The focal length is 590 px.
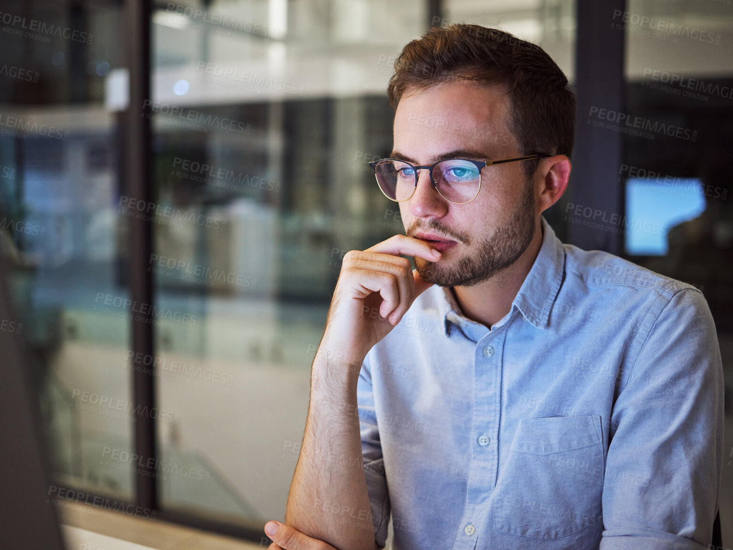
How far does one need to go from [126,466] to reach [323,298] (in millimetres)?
1506

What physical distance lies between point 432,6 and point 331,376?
87.9 inches

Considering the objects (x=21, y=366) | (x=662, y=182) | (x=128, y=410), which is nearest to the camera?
(x=21, y=366)

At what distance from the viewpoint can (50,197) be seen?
4127mm

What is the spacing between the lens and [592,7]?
186 cm

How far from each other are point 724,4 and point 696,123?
0.43 meters

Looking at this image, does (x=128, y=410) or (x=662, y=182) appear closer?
(x=662, y=182)

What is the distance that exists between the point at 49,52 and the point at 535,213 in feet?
12.7

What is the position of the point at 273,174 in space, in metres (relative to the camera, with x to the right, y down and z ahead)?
(-0.55, -0.60, 3.55)

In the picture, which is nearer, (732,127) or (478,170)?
(478,170)

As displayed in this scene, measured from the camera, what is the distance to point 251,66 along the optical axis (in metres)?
3.57

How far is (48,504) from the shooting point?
46cm

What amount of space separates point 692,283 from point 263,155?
240 centimetres

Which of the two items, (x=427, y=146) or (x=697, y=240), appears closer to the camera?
(x=427, y=146)

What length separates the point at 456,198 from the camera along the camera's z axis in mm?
1323

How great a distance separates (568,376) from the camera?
1.24 m

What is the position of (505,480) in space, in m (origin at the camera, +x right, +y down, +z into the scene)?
(0.29, 0.43, 1.23)

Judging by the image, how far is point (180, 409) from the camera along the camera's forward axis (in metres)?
3.84

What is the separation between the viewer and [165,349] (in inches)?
154

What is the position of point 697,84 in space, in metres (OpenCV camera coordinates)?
(1.26, -0.72, 2.22)

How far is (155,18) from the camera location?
144 inches

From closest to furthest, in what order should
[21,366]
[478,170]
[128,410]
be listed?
1. [21,366]
2. [478,170]
3. [128,410]

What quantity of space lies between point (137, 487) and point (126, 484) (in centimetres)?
75
